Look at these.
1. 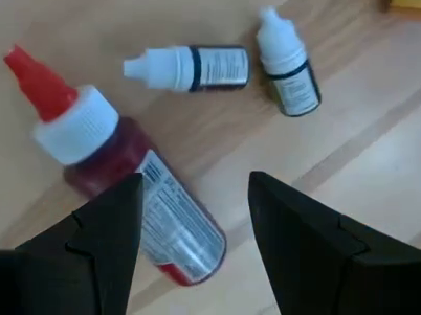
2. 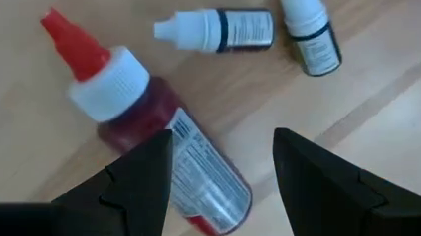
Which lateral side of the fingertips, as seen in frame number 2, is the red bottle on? left
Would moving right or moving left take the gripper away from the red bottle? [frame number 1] right
